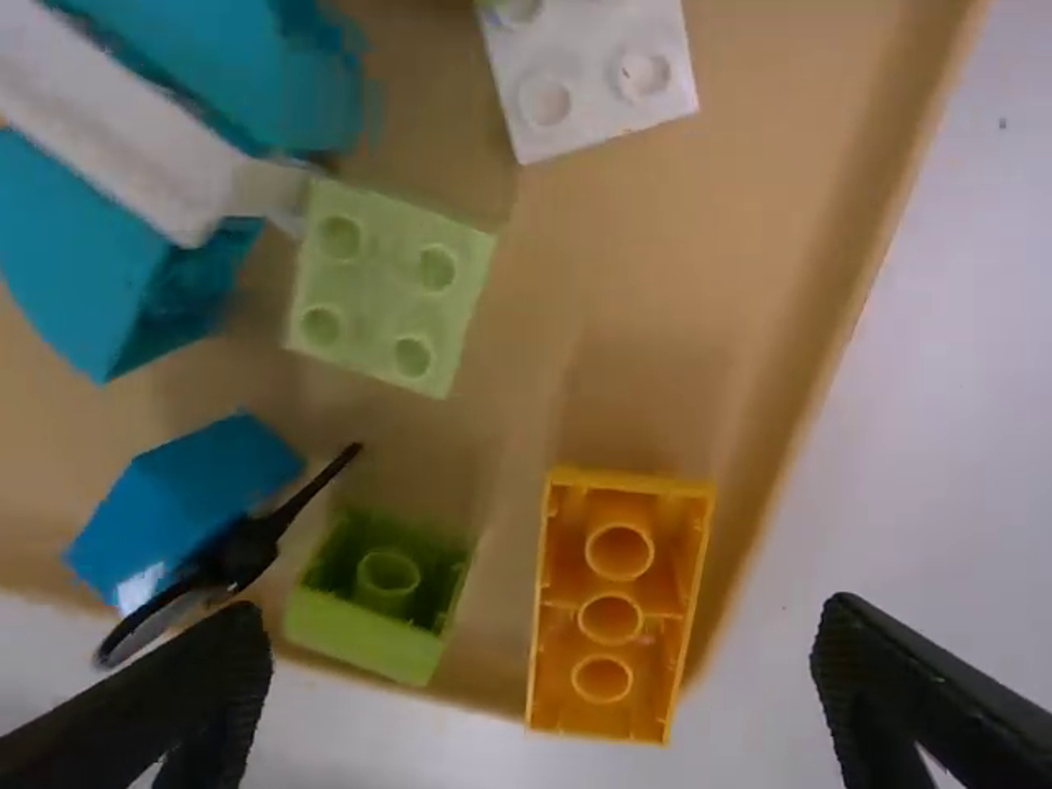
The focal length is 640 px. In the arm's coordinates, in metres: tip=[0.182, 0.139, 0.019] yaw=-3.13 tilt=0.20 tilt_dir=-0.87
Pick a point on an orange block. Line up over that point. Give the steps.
Orange block: pixel (612, 613)
Going straight down, the gripper lands at: (564, 525)
Error right in the picture ≈ 0.010 m
Error up in the picture ≈ -0.019 m
Picture right, in the arm's axes = (cos(yaw), sin(yaw)) = (cos(-3.13), sin(-3.13)) = (-1.000, -0.012)
Picture up, in the arm's axes = (-sin(yaw), cos(yaw)) = (0.012, -1.000)
Move = error right · picture right + error up · picture up = 0.010 · (-1.000, -0.012) + (-0.019) · (0.012, -1.000) = (-0.010, 0.019) m
Goal = tip + move = (0.182, 0.139) + (-0.010, 0.019) = (0.172, 0.158) m
Distance to move = √((-0.010)² + 0.019²) = 0.021 m
Lined up before the move (within 0.02 m)? 0.021 ≥ 0.02, so no
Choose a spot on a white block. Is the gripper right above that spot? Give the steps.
White block: pixel (590, 74)
Going straight down, the gripper lands at: (564, 525)
Error right in the picture ≈ 0.003 m
Error up in the picture ≈ 0.081 m
Picture right, in the arm's axes = (cos(yaw), sin(yaw)) = (cos(-3.13), sin(-3.13)) = (-1.000, -0.012)
Picture up, in the arm's axes = (-sin(yaw), cos(yaw)) = (0.012, -1.000)
Move = error right · picture right + error up · picture up = 0.003 · (-1.000, -0.012) + 0.081 · (0.012, -1.000) = (-0.002, -0.081) m
Goal = tip + move = (0.182, 0.139) + (-0.002, -0.081) = (0.180, 0.058) m
Distance to move = √((-0.002)² + (-0.081)²) = 0.081 m
Lined up (within 0.02 m)? 0.081 ≥ 0.02, so no
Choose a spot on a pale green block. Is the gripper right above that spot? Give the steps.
Pale green block: pixel (390, 288)
Going straight down, the gripper lands at: (564, 525)
Error right in the picture ≈ -0.029 m
Error up in the picture ≈ 0.047 m
Picture right, in the arm's axes = (cos(yaw), sin(yaw)) = (cos(-3.13), sin(-3.13)) = (-1.000, -0.012)
Picture up, in the arm's axes = (-sin(yaw), cos(yaw)) = (0.012, -1.000)
Move = error right · picture right + error up · picture up = -0.029 · (-1.000, -0.012) + 0.047 · (0.012, -1.000) = (0.030, -0.047) m
Goal = tip + move = (0.182, 0.139) + (0.030, -0.047) = (0.212, 0.092) m
Distance to move = √(0.030² + (-0.047)²) = 0.056 m
Lined up (within 0.02 m)? 0.056 ≥ 0.02, so no
